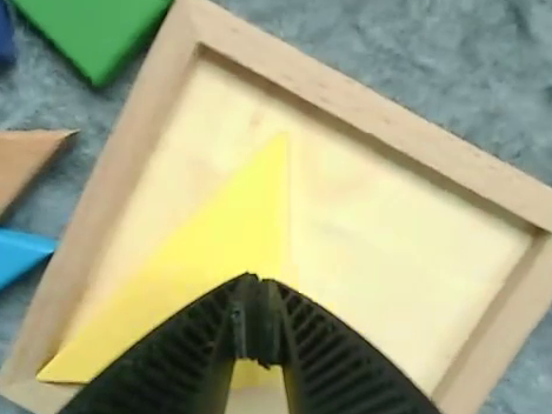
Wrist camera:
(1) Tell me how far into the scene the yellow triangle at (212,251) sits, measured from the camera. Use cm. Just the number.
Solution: 14.1
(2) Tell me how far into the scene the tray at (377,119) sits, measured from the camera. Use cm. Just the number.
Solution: 12.8
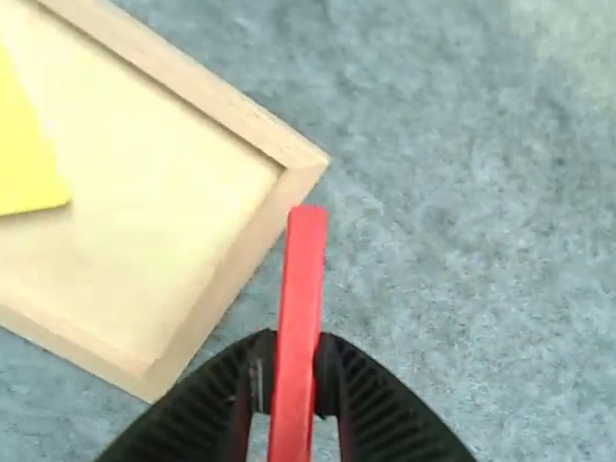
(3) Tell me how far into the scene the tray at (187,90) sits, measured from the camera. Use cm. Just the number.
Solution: 15.1
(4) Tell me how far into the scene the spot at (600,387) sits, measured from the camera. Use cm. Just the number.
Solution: 19.7
